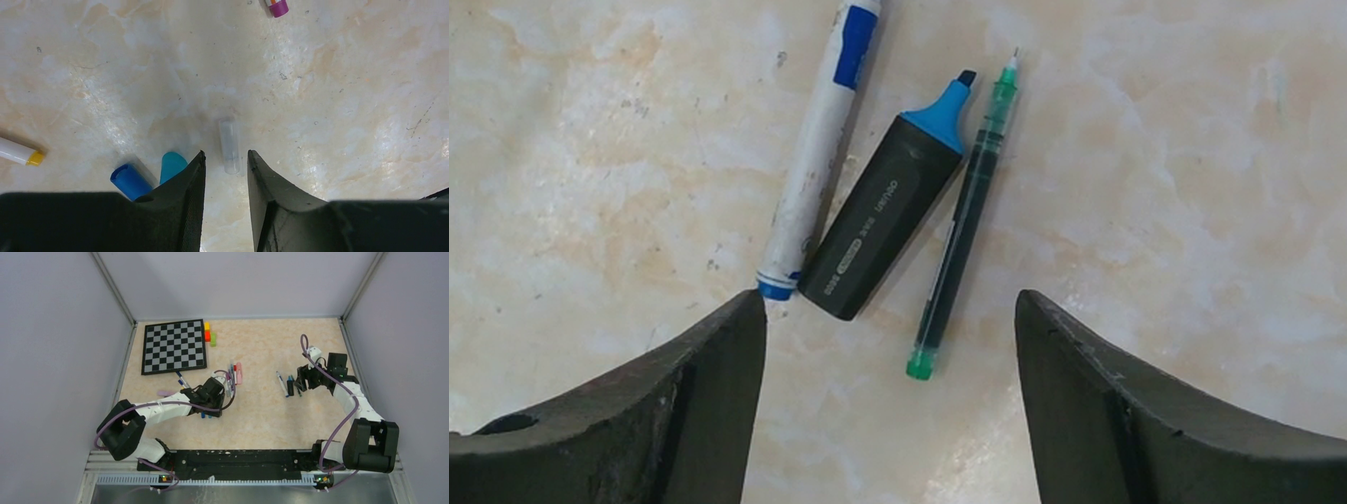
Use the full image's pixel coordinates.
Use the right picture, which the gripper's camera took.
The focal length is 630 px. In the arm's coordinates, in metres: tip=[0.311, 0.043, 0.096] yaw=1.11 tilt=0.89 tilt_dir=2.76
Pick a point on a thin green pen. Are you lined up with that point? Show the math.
Thin green pen: at (962, 222)
Where the gripper would land if it went straight down: (915, 277)
Gap right in the picture: about 0.017 m
Gap up in the picture: about 0.020 m
Picture right, in the arm's axes = (cos(yaw), sin(yaw)) = (cos(1.11), sin(1.11)) = (0.445, 0.896)
Picture up, in the arm's axes = (-sin(yaw), cos(yaw)) = (-0.896, 0.445)
Move = gap right * picture right + gap up * picture up = 0.017 * (0.445, 0.896) + 0.020 * (-0.896, 0.445) = (-0.010, 0.024) m
Target = tip + move = (0.311, 0.043) + (-0.010, 0.024) = (0.301, 0.067) m
Distance to move = sqrt((-0.010)^2 + 0.024^2) = 0.026 m
Lined up (within 0.02 m)? 0.026 >= 0.02, so no
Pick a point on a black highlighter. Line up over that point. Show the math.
Black highlighter: at (891, 215)
Where the gripper would land if it went straight down: (915, 277)
Gap right in the picture: about -0.008 m
Gap up in the picture: about 0.023 m
Picture right, in the arm's axes = (cos(yaw), sin(yaw)) = (cos(1.11), sin(1.11)) = (0.445, 0.896)
Picture up, in the arm's axes = (-sin(yaw), cos(yaw)) = (-0.896, 0.445)
Move = gap right * picture right + gap up * picture up = -0.008 * (0.445, 0.896) + 0.023 * (-0.896, 0.445) = (-0.024, 0.003) m
Target = tip + move = (0.311, 0.043) + (-0.024, 0.003) = (0.287, 0.046) m
Distance to move = sqrt((-0.024)^2 + 0.003^2) = 0.024 m
Lined up before the move (within 0.02 m)? 0.024 >= 0.02, so no
